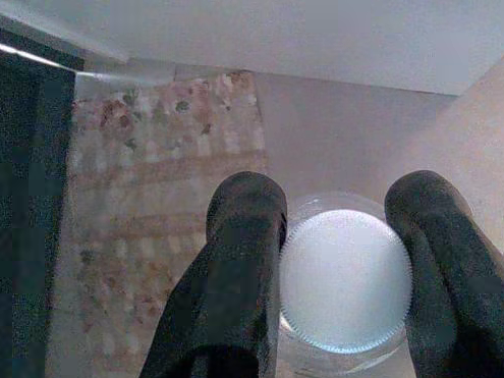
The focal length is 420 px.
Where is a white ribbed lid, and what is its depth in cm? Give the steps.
Position in the image: (344, 263)
Edge pixels: (345, 210), (345, 353)
Size in the image = 353 − 210 = 143 px
Actual size ≈ 2.8 cm
Distance = focal length × actual size / size in the image = 420 × 2.8 / 143 = 8.2 cm
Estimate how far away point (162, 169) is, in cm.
71.3
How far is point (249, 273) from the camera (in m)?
0.07
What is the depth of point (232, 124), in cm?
68.6
